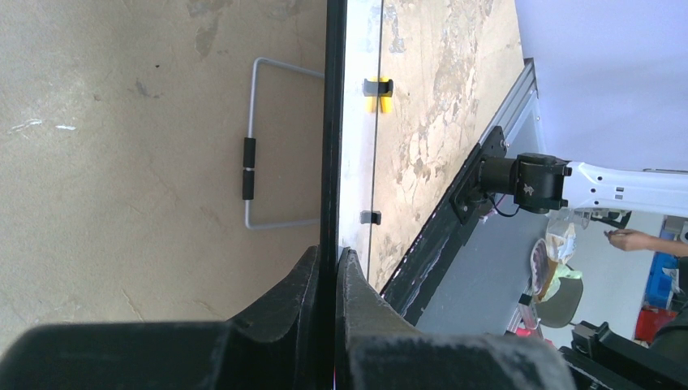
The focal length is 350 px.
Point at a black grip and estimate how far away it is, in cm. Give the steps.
Pixel: (249, 174)
Edges: (248, 170), (248, 199)
Apparent size = 199 - 170 = 29 px
Real size ~ 2.7 cm
Depth = focal length * real size / apparent size = 350 * 2.7 / 29 = 32.6 cm
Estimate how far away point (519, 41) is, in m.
0.69
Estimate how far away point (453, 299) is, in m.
0.64
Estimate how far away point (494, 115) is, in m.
0.66
